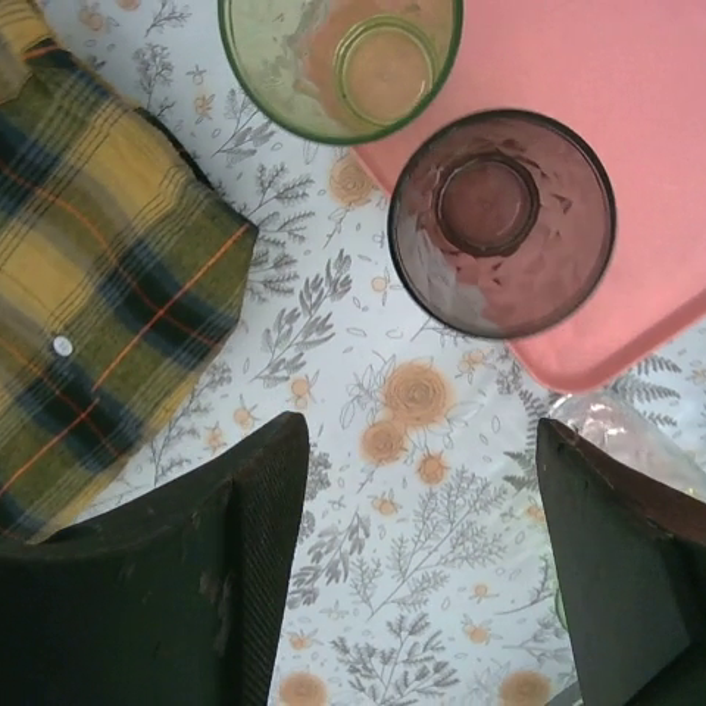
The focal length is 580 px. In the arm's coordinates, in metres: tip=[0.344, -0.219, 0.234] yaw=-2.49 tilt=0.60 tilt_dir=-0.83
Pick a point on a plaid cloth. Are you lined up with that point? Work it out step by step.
Plaid cloth: at (68, 294)
Going straight down, the gripper lands at: (445, 288)
Offset right in the picture ≈ -0.226 m
Offset up in the picture ≈ 0.001 m
Picture right, in the arm's axes = (cos(yaw), sin(yaw)) = (cos(-2.49), sin(-2.49)) = (-0.795, -0.606)
Picture up, in the arm's axes = (-sin(yaw), cos(yaw)) = (0.606, -0.795)
Move = offset right × picture right + offset up × picture up = -0.226 × (-0.795, -0.606) + 0.001 × (0.606, -0.795) = (0.180, 0.136) m
Goal = tip + move = (0.344, -0.219) + (0.180, 0.136) = (0.524, -0.083) m
Distance to move = √(0.180² + 0.136²) = 0.226 m
Lined up (within 0.02 m)? 0.226 ≥ 0.02, so no
